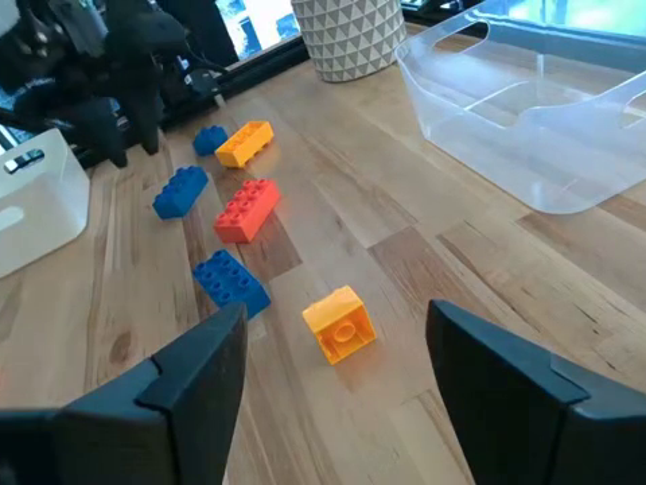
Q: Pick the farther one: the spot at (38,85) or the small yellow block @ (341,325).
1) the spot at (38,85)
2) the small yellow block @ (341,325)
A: 1
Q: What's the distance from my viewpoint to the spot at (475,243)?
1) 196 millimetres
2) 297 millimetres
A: 2
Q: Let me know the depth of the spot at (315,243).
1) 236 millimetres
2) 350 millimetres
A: 2
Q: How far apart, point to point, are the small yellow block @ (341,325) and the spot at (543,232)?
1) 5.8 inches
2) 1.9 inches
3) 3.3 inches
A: 1
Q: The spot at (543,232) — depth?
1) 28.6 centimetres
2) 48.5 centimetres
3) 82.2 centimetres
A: 1
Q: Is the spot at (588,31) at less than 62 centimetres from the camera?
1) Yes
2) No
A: 1
